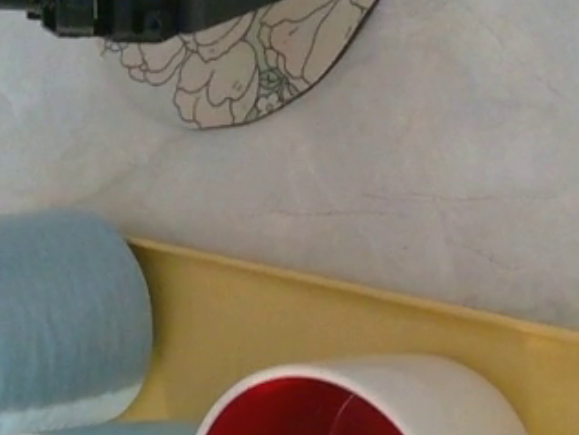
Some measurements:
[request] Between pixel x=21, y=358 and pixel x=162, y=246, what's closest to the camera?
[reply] Pixel x=21, y=358.
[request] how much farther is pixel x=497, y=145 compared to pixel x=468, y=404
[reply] 4.9 cm.
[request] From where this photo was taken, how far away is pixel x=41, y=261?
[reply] 28.6 cm.
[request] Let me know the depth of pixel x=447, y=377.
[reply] 21.7 cm.
